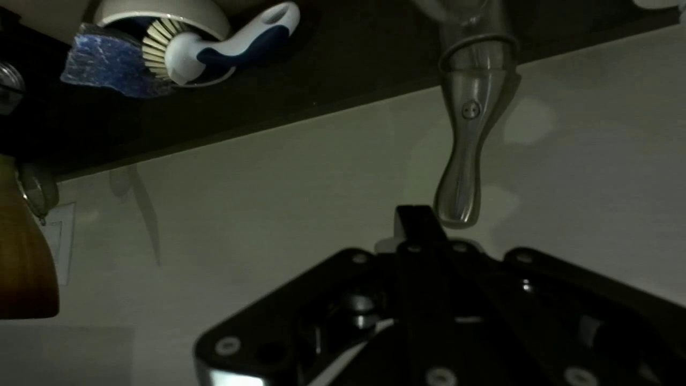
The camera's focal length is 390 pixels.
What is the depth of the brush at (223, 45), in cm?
37.7
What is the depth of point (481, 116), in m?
0.23
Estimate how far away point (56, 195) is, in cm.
45.6
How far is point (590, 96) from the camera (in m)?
0.31
